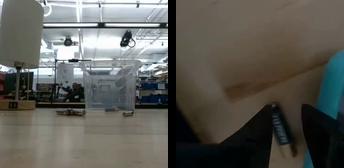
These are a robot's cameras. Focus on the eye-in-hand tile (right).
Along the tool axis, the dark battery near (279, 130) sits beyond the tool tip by 13 mm.
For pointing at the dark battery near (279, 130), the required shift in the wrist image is down.
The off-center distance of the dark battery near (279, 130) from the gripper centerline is 3 mm left.
